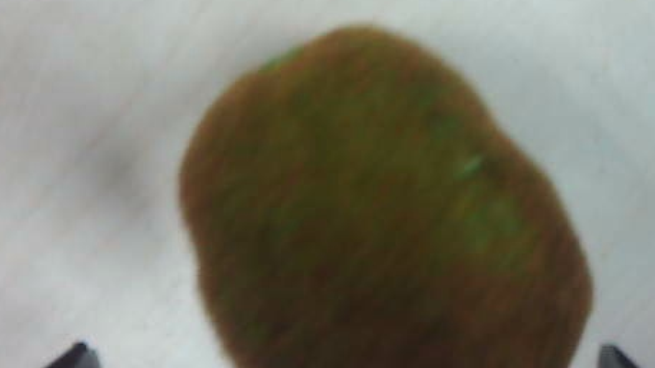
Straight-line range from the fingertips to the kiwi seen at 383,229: 2cm.
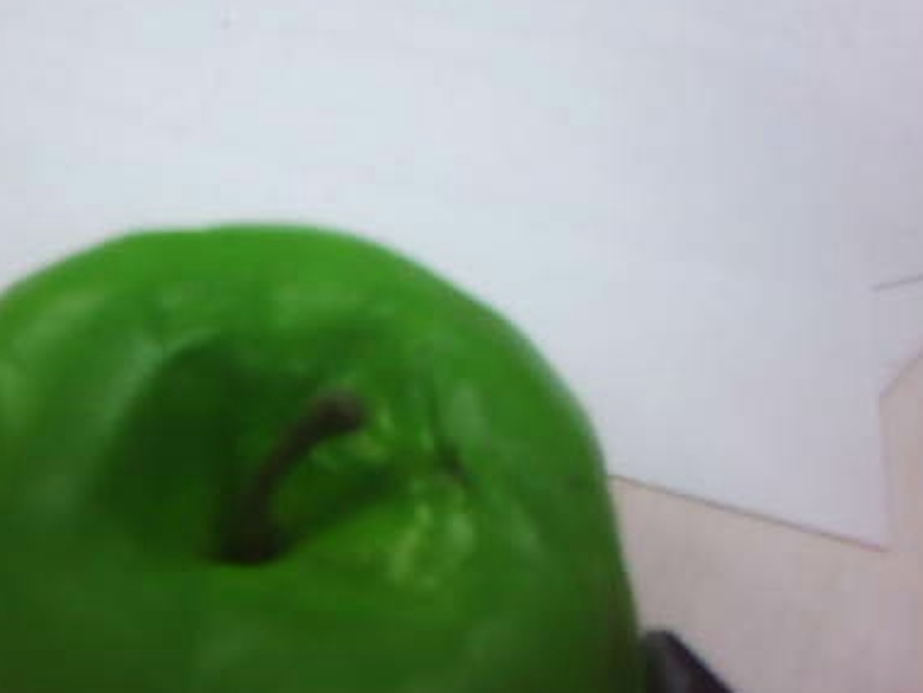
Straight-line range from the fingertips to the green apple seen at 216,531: 1cm.
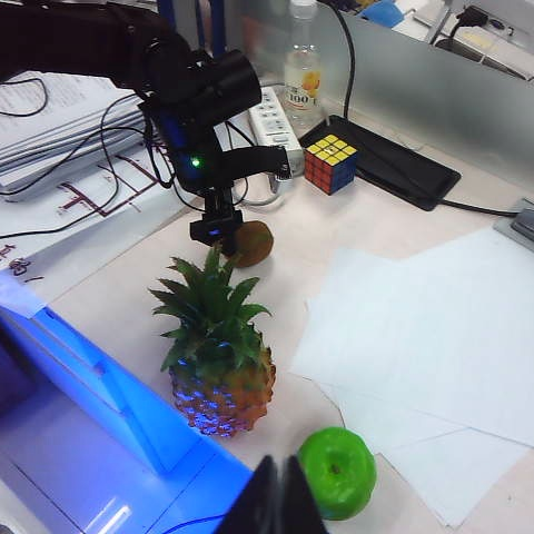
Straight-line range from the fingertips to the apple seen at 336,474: 40cm.
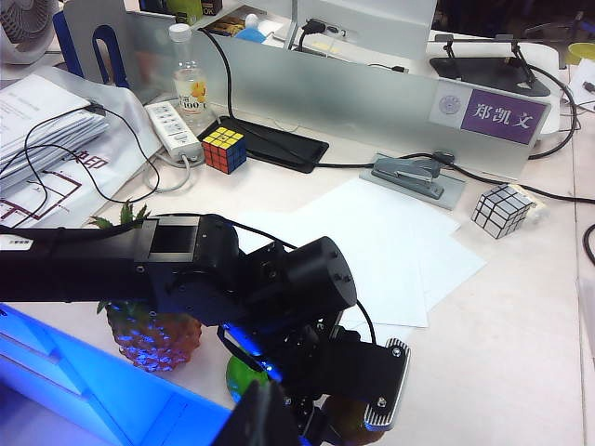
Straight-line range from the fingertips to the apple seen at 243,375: 40cm.
